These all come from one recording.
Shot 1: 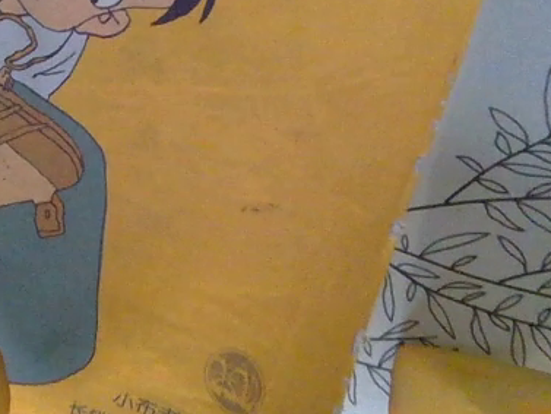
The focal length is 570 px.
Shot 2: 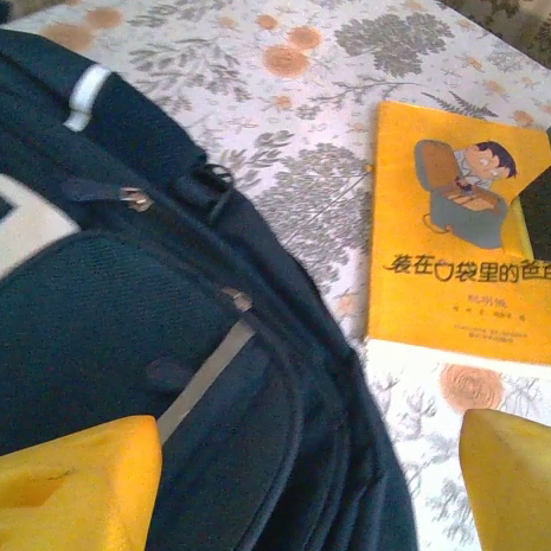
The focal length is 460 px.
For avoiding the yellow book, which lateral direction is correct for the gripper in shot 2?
left

